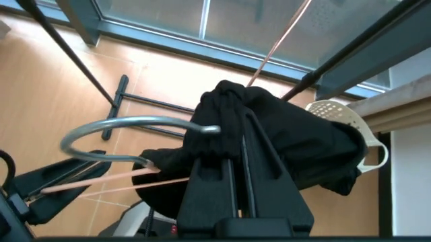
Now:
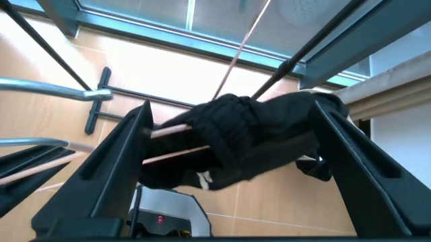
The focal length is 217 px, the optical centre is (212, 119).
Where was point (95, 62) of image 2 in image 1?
[114, 70]
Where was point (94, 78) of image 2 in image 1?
[112, 85]
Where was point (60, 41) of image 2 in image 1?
[81, 49]
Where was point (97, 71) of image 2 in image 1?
[116, 79]
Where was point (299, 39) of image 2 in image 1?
[316, 49]
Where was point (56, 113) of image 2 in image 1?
[74, 118]
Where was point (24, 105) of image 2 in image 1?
[45, 111]
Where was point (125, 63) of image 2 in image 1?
[142, 71]
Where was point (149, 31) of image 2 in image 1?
[166, 40]
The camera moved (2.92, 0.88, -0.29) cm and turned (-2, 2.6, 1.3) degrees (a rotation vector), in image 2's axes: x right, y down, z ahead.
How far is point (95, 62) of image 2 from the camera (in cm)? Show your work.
In image 1: (114, 70)
Lens distortion: small
Without the rotation = (114, 70) rotated by (2, -2.6, -1.3) degrees = (100, 63)
Disparity in x = 100 - 95 = 5 px, too small to triangulate
Depth ≈ 126.5 cm
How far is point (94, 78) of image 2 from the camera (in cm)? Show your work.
In image 1: (112, 85)
Lens distortion: small
Without the rotation = (112, 85) rotated by (2, -2.6, -1.3) degrees = (98, 79)
Disparity in x = 98 - 94 = 4 px, too small to triangulate
Depth ≈ 124.2 cm
